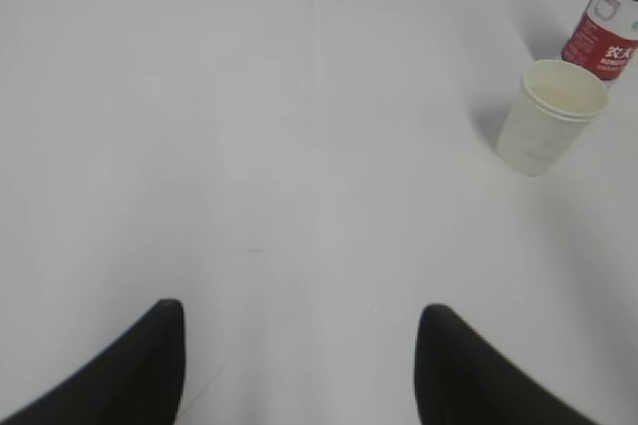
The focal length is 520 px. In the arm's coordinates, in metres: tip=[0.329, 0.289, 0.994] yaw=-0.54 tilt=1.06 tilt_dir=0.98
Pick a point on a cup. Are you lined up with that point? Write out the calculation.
Cup: at (563, 96)
Going straight down, the gripper lands: below the picture
Error right in the picture ≈ 0.230 m
Error up in the picture ≈ 0.285 m
Picture right, in the arm's axes = (cos(yaw), sin(yaw)) = (cos(-0.54), sin(-0.54)) = (0.858, -0.514)
Picture up, in the arm's axes = (-sin(yaw), cos(yaw)) = (0.514, 0.858)
Move = error right · picture right + error up · picture up = 0.230 · (0.858, -0.514) + 0.285 · (0.514, 0.858) = (0.344, 0.126) m
Goal = tip + move = (0.329, 0.289) + (0.344, 0.126) = (0.673, 0.415) m
Length of the move = √(0.344² + 0.126²) = 0.366 m
Lined up (within 0.02 m)? 0.366 ≥ 0.02, so no
